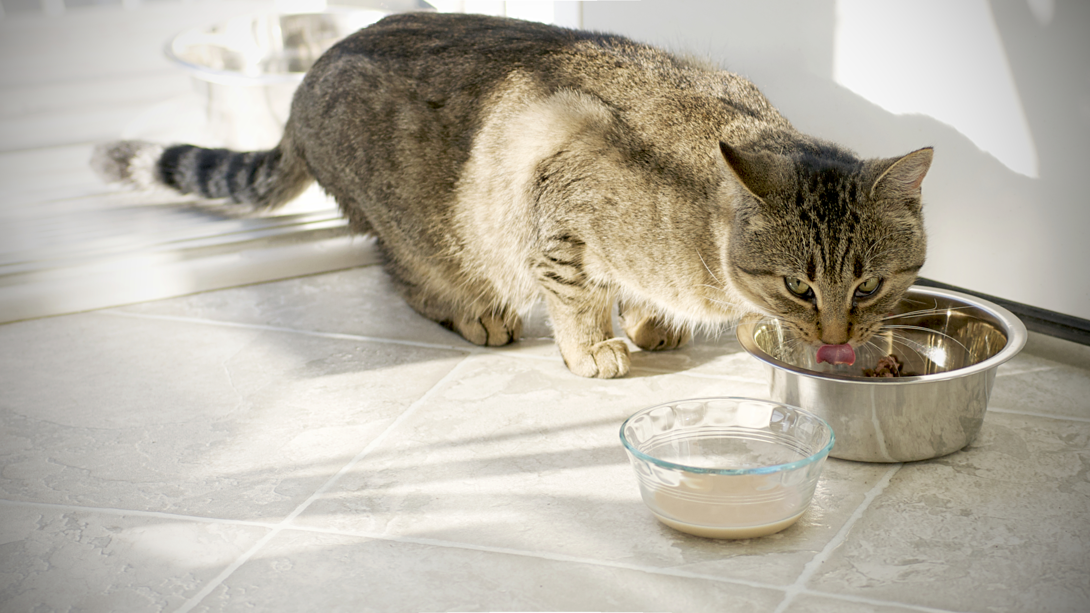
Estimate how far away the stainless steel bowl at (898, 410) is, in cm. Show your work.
Edges: (769, 386), (1026, 341)
Real size ≈ 15.3 cm
Size in pixels = √((1026 − 769)² + (386 − 341)²) = 261 px
Focal length ≈ 1710 px
Depth = focal length × real size / size in pixels = 1710 × 15.3 / 261 = 100.2 cm
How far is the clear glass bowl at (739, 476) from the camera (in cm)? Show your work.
Edges: (620, 437), (833, 437)
Real size ≈ 11.9 cm
Size in pixels = 833 − 620 = 213 px
Depth = focal length × real size / size in pixels = 1710 × 11.9 / 213 = 95.5 cm
